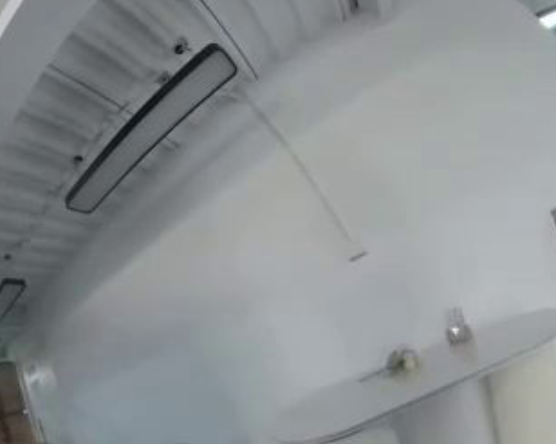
the surface at <85, 325> → the surface at <295, 161> length	214 cm
the surface at <94, 356> → the surface at <356, 219> length	224 cm
the surface at <56, 111> → the surface at <293, 161> length	136 cm
depth of the surface at <56, 111>	122 cm
the surface at <134, 367> camera range	162 cm
depth to the surface at <356, 219>	152 cm
the surface at <85, 325> depth from viewpoint	186 cm
